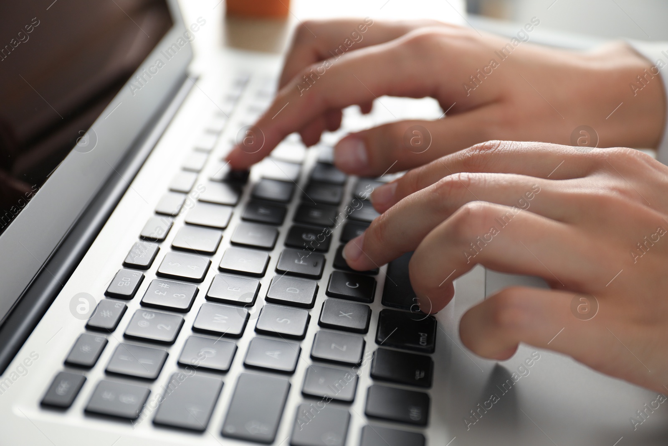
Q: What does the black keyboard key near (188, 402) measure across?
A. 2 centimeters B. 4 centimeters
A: A
